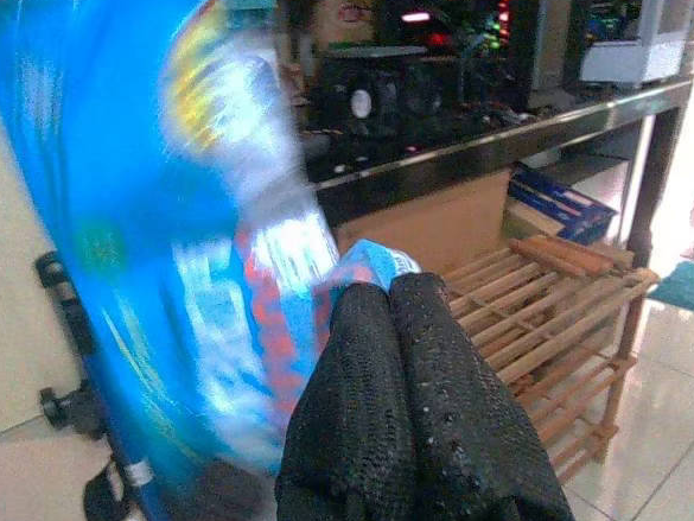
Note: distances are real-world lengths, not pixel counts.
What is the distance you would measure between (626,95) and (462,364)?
1266mm

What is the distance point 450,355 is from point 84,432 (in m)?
1.256

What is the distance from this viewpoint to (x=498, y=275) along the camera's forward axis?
85.8 centimetres

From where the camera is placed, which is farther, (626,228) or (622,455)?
(626,228)

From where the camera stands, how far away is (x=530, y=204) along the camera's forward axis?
1047mm

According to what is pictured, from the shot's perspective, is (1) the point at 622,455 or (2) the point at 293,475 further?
(1) the point at 622,455

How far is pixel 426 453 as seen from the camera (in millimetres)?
57

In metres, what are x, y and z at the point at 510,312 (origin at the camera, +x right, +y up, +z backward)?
(0.262, -0.084, -0.769)

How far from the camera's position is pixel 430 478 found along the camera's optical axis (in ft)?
0.184

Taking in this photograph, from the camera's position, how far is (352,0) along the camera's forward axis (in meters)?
1.147

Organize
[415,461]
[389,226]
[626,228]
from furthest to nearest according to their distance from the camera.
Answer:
1. [626,228]
2. [389,226]
3. [415,461]

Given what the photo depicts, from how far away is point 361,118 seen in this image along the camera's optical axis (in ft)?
2.805

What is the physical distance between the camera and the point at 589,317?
70.9 cm

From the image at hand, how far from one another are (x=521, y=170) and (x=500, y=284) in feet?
1.484

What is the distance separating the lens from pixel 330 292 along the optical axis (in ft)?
0.332

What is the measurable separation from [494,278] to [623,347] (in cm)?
27.5

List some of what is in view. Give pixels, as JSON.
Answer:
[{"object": "blue wrapper", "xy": [146, 256]}]

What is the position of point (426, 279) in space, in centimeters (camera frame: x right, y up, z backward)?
(1.6, -0.4, -9.6)
